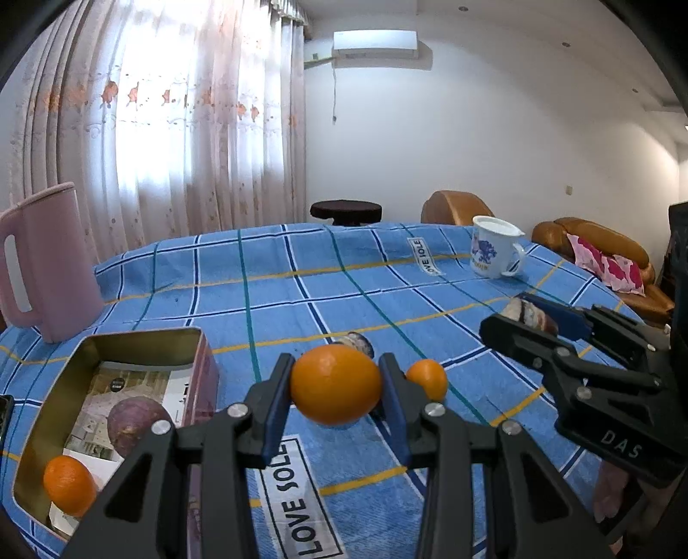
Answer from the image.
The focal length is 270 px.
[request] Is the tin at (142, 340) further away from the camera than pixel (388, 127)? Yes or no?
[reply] No.
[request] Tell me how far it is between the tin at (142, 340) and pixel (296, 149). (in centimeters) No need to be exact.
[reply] About 234cm apart.
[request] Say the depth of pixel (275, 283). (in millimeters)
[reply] That's 377mm.
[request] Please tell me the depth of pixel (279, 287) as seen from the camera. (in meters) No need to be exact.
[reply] Estimated at 0.37m.
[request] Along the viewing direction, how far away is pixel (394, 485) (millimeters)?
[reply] 130mm or so.
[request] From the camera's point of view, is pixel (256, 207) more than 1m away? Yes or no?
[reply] Yes.
